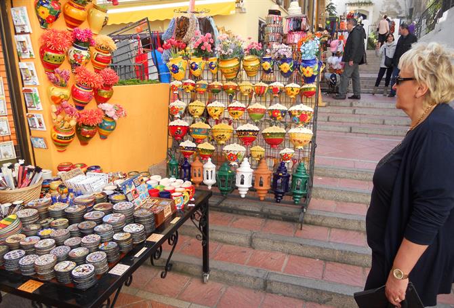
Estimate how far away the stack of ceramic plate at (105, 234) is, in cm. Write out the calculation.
Edges: (94, 232), (114, 232)
Actual size: about 10.1 cm
Size in pixels = 114 - 94 = 20 px
Focal length: about 310 px
Distance = focal length * actual size / size in pixels = 310 * 10.1 / 20 = 156.6 cm
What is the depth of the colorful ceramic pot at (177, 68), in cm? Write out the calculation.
Edges: (179, 56), (179, 81)
Actual size: about 25.9 cm
Size in pixels = 81 - 56 = 25 px
Distance = focal length * actual size / size in pixels = 310 * 25.9 / 25 = 321.2 cm
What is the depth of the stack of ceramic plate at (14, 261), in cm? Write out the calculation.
Edges: (14, 249), (14, 271)
Actual size: about 10.0 cm
Size in pixels = 271 - 249 = 22 px
Distance = focal length * actual size / size in pixels = 310 * 10.0 / 22 = 140.9 cm
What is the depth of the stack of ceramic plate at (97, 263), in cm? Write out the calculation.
Edges: (98, 250), (98, 274)
Actual size: about 10.8 cm
Size in pixels = 274 - 250 = 24 px
Distance = focal length * actual size / size in pixels = 310 * 10.8 / 24 = 139.5 cm
